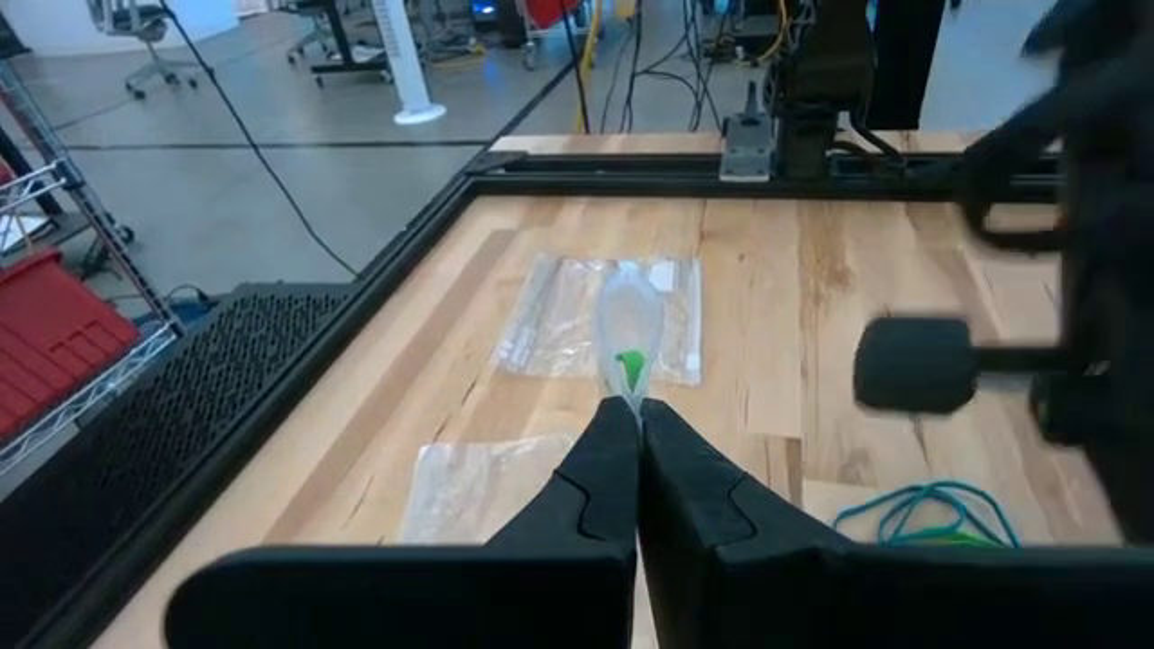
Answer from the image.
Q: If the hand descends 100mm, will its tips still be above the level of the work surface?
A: yes
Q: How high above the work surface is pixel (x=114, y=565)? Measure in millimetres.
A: 17
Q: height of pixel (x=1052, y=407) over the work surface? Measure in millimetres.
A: 132
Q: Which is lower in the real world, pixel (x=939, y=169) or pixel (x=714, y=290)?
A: pixel (x=714, y=290)
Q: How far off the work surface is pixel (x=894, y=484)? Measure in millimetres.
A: 0
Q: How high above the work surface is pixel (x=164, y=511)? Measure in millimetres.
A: 16
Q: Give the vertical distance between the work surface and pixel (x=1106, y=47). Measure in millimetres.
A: 228
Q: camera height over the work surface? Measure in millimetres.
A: 294
